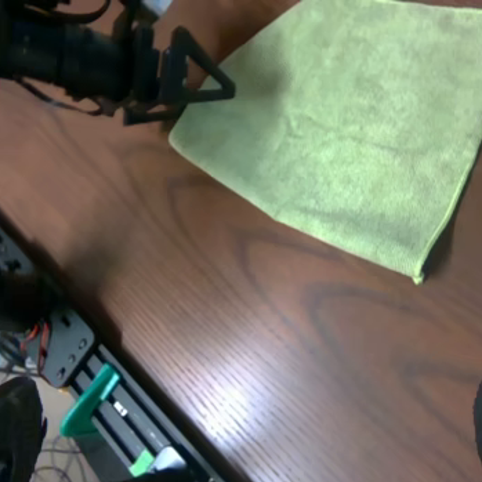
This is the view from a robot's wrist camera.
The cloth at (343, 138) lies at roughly 16.9 inches from the camera.
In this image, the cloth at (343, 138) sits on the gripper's right.
